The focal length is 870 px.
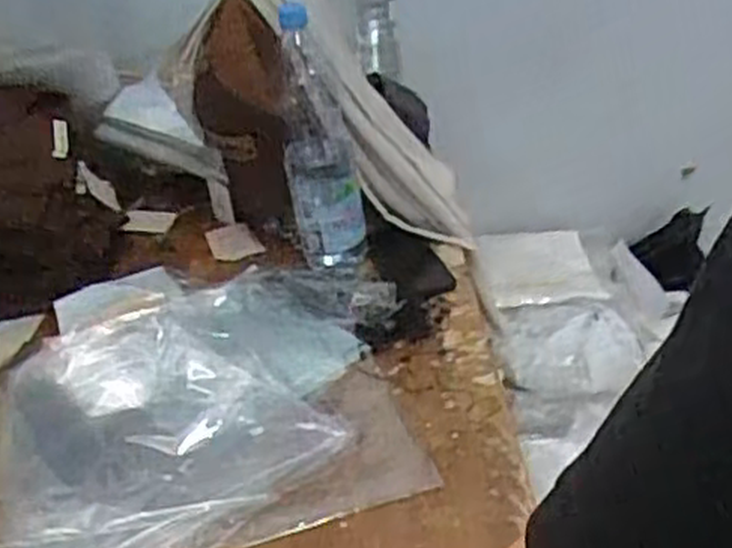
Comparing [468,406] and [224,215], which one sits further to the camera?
[224,215]

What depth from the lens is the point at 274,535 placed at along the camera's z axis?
77.0cm

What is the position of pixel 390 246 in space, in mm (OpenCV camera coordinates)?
(31, -35, 1132)

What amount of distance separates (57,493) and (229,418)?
0.176m

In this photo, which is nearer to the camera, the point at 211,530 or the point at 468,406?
the point at 211,530

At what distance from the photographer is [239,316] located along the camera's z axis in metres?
0.993

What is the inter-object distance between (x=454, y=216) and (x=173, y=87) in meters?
0.421

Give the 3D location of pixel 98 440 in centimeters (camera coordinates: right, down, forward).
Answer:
(-26.9, 16.8, 86.8)

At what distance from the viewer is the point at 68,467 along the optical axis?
843 millimetres

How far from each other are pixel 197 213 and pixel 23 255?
0.279 metres

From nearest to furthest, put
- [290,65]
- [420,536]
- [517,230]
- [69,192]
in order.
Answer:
[420,536] → [290,65] → [69,192] → [517,230]

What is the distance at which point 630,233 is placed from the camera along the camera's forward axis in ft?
5.543

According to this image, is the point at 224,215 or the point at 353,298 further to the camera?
the point at 224,215

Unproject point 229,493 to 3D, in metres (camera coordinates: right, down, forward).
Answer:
(-0.126, 0.202, 0.799)

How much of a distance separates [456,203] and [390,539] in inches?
22.62

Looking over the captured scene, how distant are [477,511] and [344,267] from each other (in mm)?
415

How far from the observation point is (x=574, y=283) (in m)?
1.567

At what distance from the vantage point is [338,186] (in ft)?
3.465

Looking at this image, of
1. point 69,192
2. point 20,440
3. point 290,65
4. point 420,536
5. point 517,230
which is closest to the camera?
point 420,536

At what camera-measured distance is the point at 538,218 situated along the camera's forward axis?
1705 mm

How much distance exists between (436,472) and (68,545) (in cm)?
33.9

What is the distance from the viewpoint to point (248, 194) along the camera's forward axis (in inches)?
45.48

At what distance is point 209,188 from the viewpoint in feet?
4.046
